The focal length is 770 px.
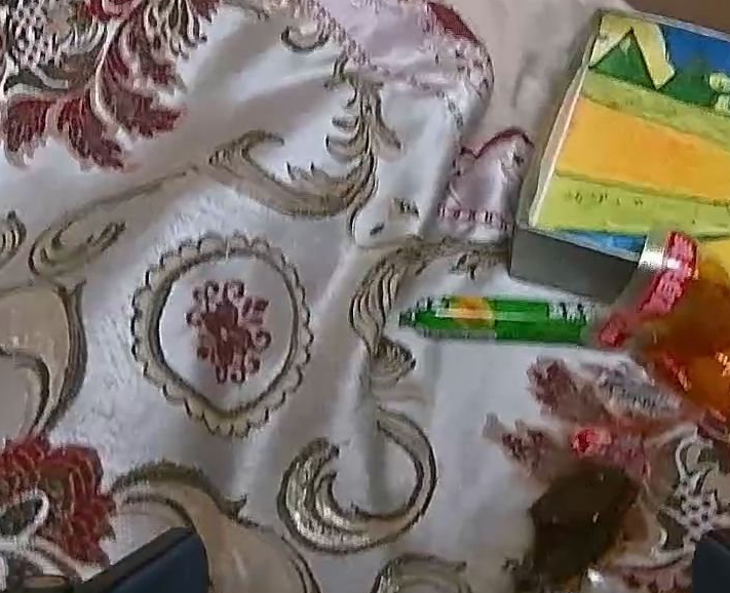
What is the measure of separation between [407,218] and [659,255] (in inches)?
4.19

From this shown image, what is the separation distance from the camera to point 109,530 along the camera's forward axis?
0.564 ft

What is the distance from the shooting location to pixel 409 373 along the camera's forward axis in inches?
11.19

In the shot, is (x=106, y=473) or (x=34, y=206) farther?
(x=34, y=206)

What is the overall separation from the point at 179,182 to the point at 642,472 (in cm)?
19.6

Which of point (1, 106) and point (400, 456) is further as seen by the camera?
point (1, 106)

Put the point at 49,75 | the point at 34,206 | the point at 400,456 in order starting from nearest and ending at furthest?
the point at 400,456 < the point at 34,206 < the point at 49,75

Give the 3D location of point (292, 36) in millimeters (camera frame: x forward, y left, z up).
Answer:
(386, 40, 137)

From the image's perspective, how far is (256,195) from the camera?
0.278 m

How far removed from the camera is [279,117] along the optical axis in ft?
1.075

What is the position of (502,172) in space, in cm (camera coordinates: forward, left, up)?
(39.5, -7.2, 6.6)

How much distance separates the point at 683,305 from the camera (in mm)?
276

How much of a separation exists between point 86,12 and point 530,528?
0.294 meters

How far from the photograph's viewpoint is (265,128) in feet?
1.037

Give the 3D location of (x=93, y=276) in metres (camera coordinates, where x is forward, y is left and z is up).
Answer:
(0.227, 0.084, 0.007)

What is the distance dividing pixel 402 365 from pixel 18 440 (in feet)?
0.495

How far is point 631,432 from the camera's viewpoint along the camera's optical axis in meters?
0.262

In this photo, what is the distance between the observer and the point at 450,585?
0.676 ft

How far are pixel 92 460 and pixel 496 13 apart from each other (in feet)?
1.252

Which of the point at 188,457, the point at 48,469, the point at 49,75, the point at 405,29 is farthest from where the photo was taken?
the point at 405,29

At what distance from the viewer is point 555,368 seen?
0.948 ft

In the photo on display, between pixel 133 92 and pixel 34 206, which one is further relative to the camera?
pixel 133 92

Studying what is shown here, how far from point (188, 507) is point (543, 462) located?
121 mm
